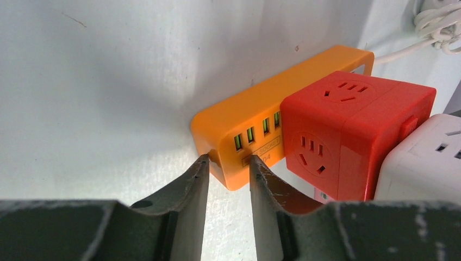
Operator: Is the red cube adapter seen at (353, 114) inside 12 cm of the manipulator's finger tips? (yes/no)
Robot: yes
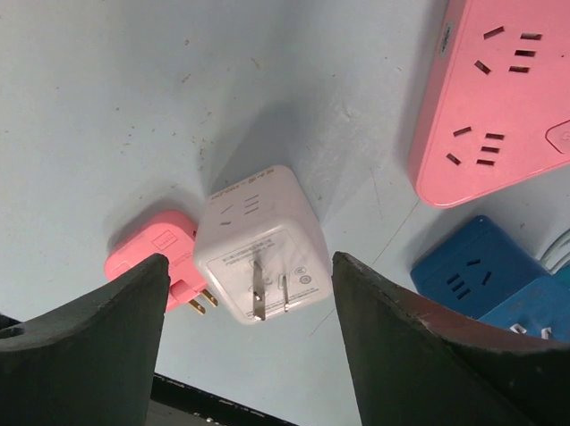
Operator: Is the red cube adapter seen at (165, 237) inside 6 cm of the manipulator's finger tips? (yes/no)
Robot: no
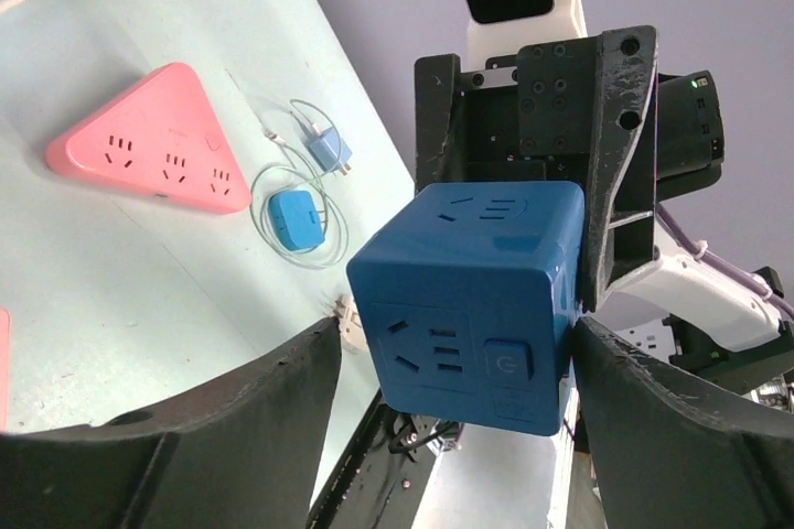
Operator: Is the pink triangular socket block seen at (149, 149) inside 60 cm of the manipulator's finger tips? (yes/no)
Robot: yes
